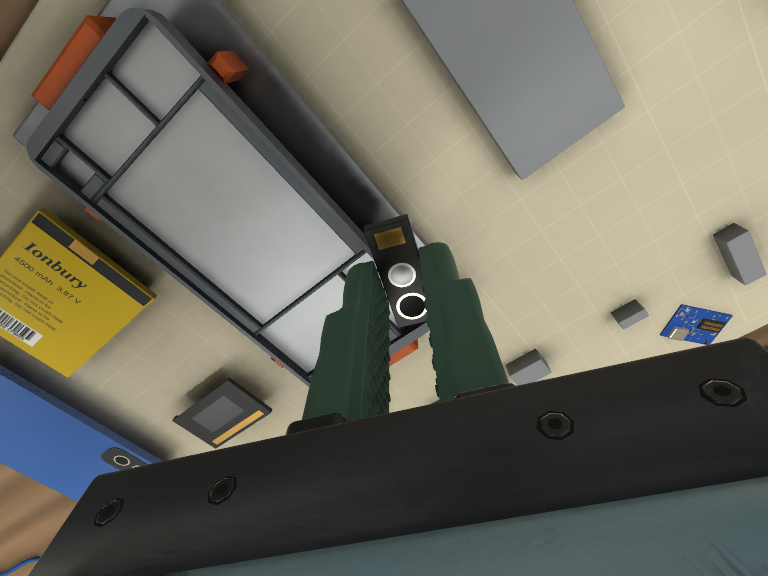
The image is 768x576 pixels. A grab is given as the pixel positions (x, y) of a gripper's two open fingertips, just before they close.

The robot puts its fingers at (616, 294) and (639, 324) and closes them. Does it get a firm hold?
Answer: Yes

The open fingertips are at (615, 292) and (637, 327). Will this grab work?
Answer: Yes

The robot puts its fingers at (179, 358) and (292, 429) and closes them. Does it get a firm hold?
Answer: Yes

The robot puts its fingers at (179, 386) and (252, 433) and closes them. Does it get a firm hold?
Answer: Yes

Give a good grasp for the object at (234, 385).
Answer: [[190, 378], [261, 428]]

